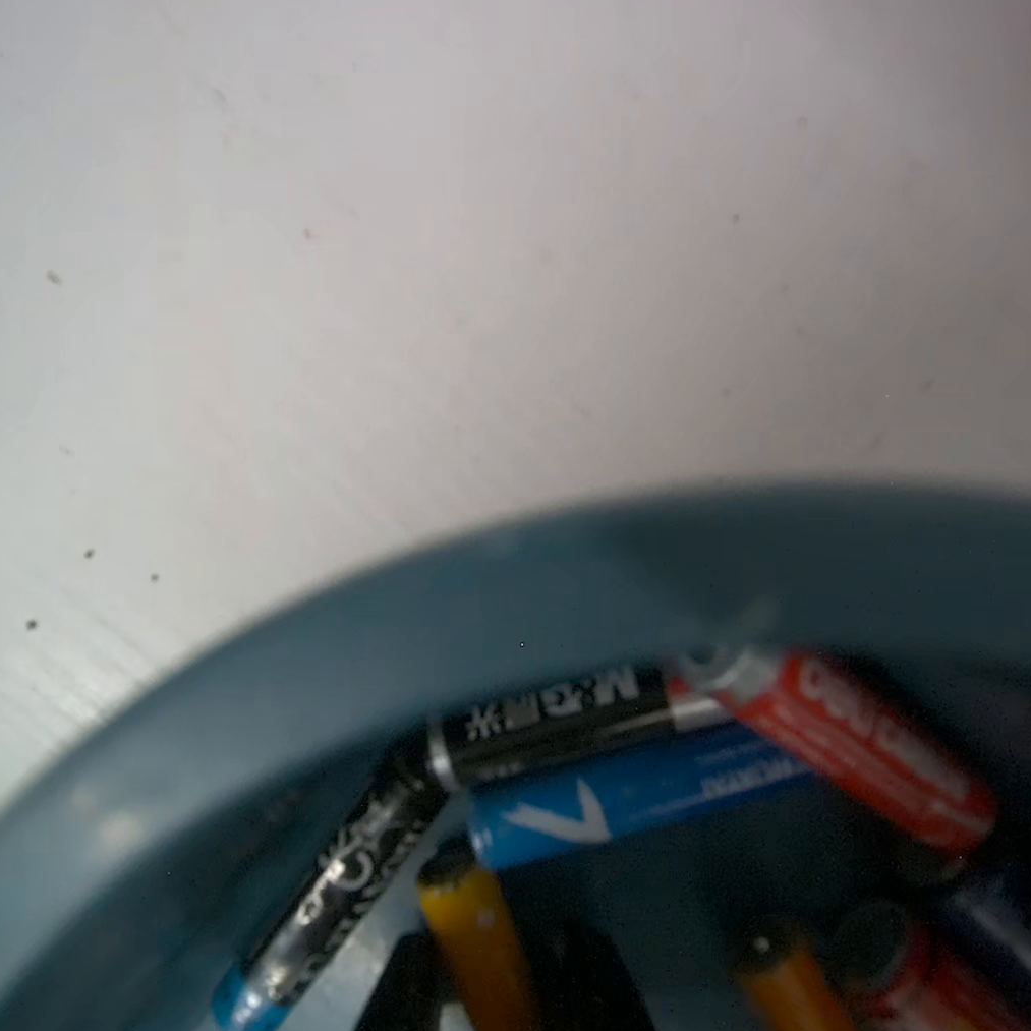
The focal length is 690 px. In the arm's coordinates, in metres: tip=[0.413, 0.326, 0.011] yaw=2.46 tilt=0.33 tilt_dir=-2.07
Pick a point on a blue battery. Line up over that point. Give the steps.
Blue battery: at (554, 812)
Spot straight below the gripper: (487, 974)
Gap right in the image: about 0.009 m
Gap up in the image: about 0.028 m
Image right, in the arm's axes = (cos(yaw), sin(yaw)) = (cos(2.46), sin(2.46)) = (-0.777, 0.630)
Image up, in the arm's axes = (-sin(yaw), cos(yaw)) = (-0.630, -0.777)
Move = gap right * image right + gap up * image up = 0.009 * (-0.777, 0.630) + 0.028 * (-0.630, -0.777) = (-0.025, -0.016) m
New position = tip + move = (0.413, 0.326) + (-0.025, -0.016) = (0.388, 0.310) m
Length of the move = sqrt((-0.025)^2 + (-0.016)^2) = 0.030 m
Lined up before moving (within 0.02 m)? 0.030 >= 0.02, so no
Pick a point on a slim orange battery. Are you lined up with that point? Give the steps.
Slim orange battery: at (465, 910)
Spot straight below the gripper: (487, 974)
Gap right in the image: about -0.001 m
Gap up in the image: about 0.014 m
Image right, in the arm's axes = (cos(yaw), sin(yaw)) = (cos(2.46), sin(2.46)) = (-0.777, 0.630)
Image up, in the arm's axes = (-sin(yaw), cos(yaw)) = (-0.630, -0.777)
Move = gap right * image right + gap up * image up = -0.001 * (-0.777, 0.630) + 0.014 * (-0.630, -0.777) = (-0.008, -0.012) m
New position = tip + move = (0.413, 0.326) + (-0.008, -0.012) = (0.405, 0.314) m
Length of the move = sqrt((-0.008)^2 + (-0.012)^2) = 0.014 m
Lined up (within 0.02 m)? 0.014 < 0.02, so yes
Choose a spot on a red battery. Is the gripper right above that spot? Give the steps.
Red battery: at (798, 698)
Spot straight below the gripper: (487, 974)
Gap right in the image: about 0.034 m
Gap up in the image: about 0.042 m
Image right, in the arm's axes = (cos(yaw), sin(yaw)) = (cos(2.46), sin(2.46)) = (-0.777, 0.630)
Image up, in the arm's axes = (-sin(yaw), cos(yaw)) = (-0.630, -0.777)
Move = gap right * image right + gap up * image up = 0.034 * (-0.777, 0.630) + 0.042 * (-0.630, -0.777) = (-0.053, -0.011) m
New position = tip + move = (0.413, 0.326) + (-0.053, -0.011) = (0.360, 0.315) m
Length of the move = sqrt((-0.053)^2 + (-0.011)^2) = 0.054 m
Lined up (within 0.02 m)? 0.054 >= 0.02, so no
